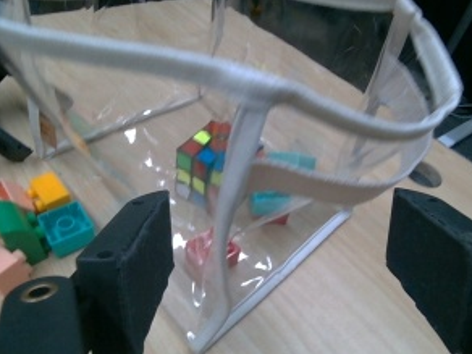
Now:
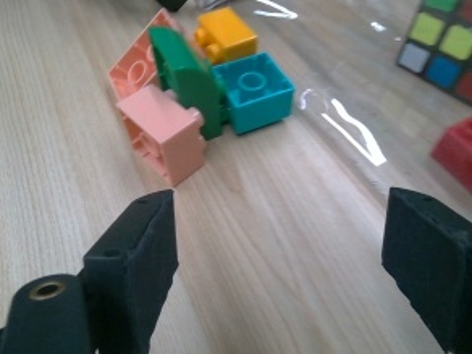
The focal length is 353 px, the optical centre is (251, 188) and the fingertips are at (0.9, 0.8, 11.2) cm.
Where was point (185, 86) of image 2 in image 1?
[10, 239]
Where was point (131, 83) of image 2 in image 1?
out of view
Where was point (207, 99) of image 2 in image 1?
[29, 242]
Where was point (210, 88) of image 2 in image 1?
[31, 236]
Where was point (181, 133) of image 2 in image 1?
[8, 268]
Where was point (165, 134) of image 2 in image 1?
out of view
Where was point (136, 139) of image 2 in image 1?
out of view
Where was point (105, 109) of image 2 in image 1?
out of view
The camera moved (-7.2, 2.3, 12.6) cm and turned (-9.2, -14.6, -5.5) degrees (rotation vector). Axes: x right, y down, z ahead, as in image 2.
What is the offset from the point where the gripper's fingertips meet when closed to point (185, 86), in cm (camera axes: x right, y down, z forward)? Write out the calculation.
In image 1: (10, 239)
Lens distortion: small
Without the rotation = (10, 239) rotated by (9.2, 14.6, 5.5) degrees = (125, 163)
Parallax in y = 163 - 86 = 77 px
Pixels from centre = 163 - 188 = -25 px
Depth = (focal length * move down - pixels from centre * move ahead) / parallax = (353 * 2.3 - (-25) * 12.6) / 77 = (811.9 - (-315)) / 77 = 1126.9 / 77 = 14.6 cm
Right of the camera = (x - centre x) * depth / focal length = (185 - 251) * 14.6 / 353 = -2.7 cm
Down from the camera = (y - centre y) * depth / focal length = (86 - 188) * 14.6 / 353 = -4.2 cm
Offset = (right, down, depth) - fingertips = (-2.7, -4.2, 14.6) - (0.9, 0.8, 11.2) = (-3.6, -5.0, 3.4) cm
Is that point where the fingertips would close? no
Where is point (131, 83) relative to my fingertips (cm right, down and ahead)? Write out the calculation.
In image 1: out of view, so can't triangulate
Estimated depth ≈ 18.7 cm
Right of the camera = (x - centre x) * depth / focal length = (131 - 251) * 18.7 / 353 = -6.4 cm
Down from the camera = (y - centre y) * depth / focal length = (83 - 188) * 18.7 / 353 = -5.6 cm
Offset = (right, down, depth) - fingertips = (-6.4, -5.6, 18.7) - (0.9, 0.8, 11.2) = (-7.3, -6.4, 7.5) cm
Is that point where the fingertips would close? no
